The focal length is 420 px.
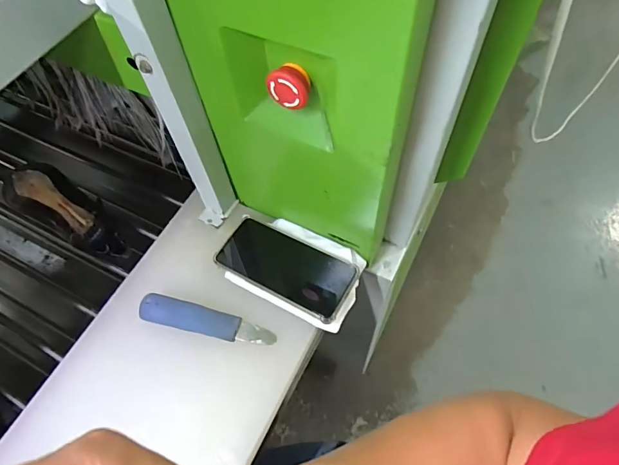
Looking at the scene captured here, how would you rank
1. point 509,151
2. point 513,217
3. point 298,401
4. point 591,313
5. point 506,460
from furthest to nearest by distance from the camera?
1. point 509,151
2. point 513,217
3. point 591,313
4. point 298,401
5. point 506,460

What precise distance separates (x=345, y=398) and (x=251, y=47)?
98.1cm

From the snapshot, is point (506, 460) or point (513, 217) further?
point (513, 217)

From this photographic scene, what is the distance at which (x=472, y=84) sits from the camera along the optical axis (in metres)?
0.398

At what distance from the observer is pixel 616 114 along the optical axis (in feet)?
5.115

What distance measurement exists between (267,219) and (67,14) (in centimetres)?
29.4

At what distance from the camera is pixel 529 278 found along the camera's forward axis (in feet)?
4.189

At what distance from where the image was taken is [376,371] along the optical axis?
1144 millimetres

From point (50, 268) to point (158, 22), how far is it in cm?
68.5

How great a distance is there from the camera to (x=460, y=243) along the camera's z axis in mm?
1313

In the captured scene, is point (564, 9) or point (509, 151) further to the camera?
point (509, 151)

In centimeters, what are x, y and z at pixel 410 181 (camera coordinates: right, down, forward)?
(10.5, -5.3, 43.4)

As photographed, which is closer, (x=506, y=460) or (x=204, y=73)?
(x=506, y=460)

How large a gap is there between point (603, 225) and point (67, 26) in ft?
4.879

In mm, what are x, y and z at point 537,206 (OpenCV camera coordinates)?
(750, -86, 1370)

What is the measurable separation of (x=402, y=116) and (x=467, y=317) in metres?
0.988

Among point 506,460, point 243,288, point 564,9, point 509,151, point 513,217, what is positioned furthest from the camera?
point 509,151

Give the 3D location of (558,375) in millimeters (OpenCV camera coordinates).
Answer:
(682, 391, 1141)

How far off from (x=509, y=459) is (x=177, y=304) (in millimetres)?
351

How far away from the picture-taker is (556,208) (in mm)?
1354

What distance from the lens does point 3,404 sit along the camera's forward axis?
1.653ft

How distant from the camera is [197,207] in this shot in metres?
0.553

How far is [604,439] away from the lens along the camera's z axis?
224mm
